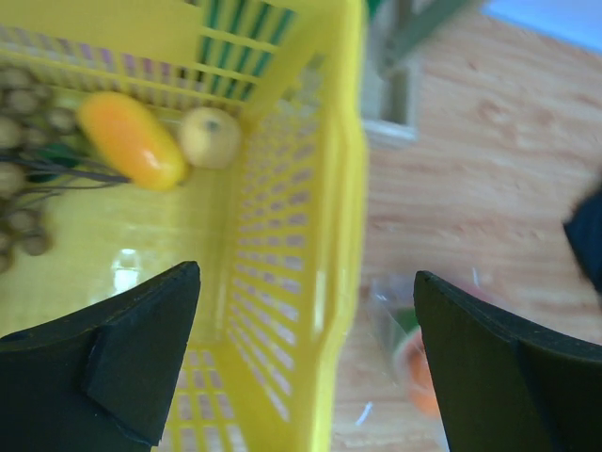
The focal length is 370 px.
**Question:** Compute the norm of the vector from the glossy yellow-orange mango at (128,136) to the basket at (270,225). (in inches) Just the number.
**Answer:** 6.5

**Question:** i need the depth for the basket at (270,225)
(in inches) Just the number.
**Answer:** 12.3

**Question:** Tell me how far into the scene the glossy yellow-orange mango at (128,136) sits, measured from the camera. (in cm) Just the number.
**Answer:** 34.4

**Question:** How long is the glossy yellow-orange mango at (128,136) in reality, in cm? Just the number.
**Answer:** 11.6

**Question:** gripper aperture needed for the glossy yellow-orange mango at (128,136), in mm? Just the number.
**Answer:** 62

